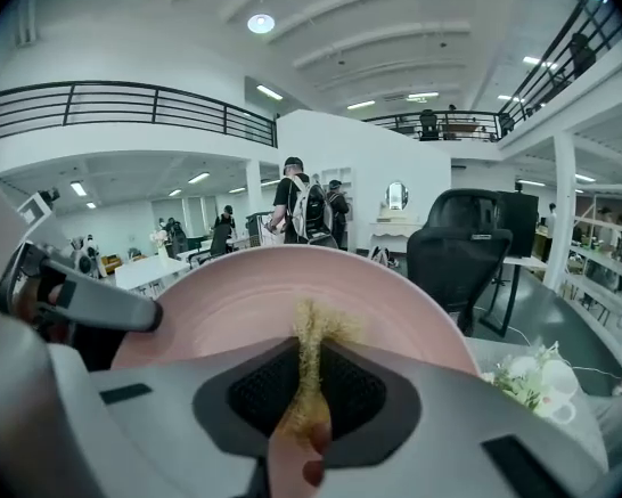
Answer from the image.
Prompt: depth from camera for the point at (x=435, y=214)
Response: I'd estimate 55.4 centimetres.

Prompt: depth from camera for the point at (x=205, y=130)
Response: I'd estimate 253.5 centimetres.

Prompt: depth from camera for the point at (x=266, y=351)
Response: I'd estimate 8.0 centimetres.

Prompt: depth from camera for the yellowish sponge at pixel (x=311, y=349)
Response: I'd estimate 9.7 centimetres.

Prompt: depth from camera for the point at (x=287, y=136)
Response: I'd estimate 358.2 centimetres.

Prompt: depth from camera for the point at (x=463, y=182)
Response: I'd estimate 329.1 centimetres.

